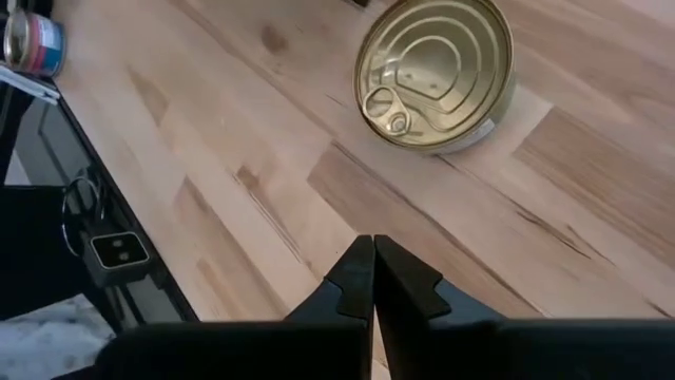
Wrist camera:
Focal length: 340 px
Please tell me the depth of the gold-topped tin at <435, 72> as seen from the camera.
17.9 centimetres
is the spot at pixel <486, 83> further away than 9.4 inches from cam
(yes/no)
No
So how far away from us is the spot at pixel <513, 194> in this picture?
18.7 centimetres
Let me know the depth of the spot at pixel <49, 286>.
186.5 centimetres
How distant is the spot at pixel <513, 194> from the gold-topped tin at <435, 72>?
7.9 centimetres
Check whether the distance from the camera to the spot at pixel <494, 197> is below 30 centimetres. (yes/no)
Yes
